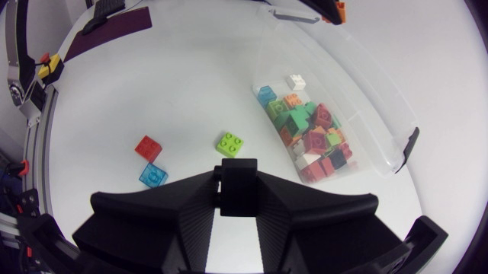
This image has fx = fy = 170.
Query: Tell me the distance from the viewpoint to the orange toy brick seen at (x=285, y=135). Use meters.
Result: approx. 0.292 m
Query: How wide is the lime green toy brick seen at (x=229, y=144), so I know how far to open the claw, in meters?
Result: approx. 0.030 m
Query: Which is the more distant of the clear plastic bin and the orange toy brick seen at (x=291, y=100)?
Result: the orange toy brick
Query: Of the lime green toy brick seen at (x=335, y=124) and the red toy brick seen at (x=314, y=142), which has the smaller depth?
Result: the lime green toy brick
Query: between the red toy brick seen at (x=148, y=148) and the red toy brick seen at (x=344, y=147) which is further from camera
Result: the red toy brick seen at (x=148, y=148)
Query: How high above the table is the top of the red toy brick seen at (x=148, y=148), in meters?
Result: approx. 0.021 m
